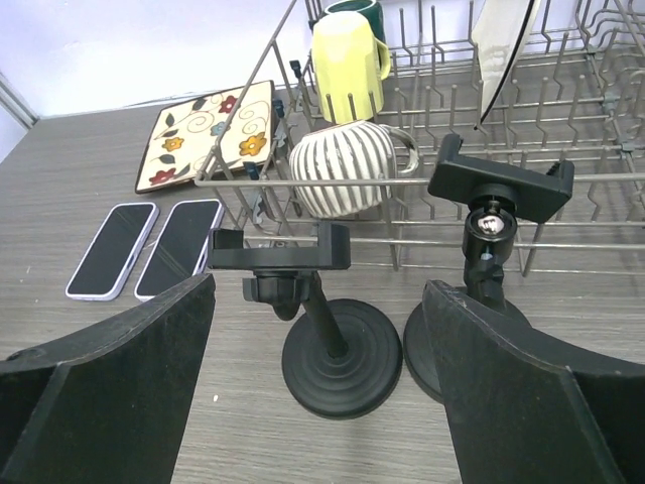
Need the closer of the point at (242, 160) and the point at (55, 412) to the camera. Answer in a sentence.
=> That would be the point at (55, 412).
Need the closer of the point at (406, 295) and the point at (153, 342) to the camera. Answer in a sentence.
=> That would be the point at (153, 342).
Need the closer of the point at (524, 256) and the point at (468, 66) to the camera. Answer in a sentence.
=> That would be the point at (524, 256).
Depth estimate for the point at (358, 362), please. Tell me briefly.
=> Around 34.5 centimetres.
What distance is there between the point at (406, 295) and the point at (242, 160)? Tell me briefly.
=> Roughly 30.7 centimetres.
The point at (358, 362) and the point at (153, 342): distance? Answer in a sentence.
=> It's about 27.0 centimetres.
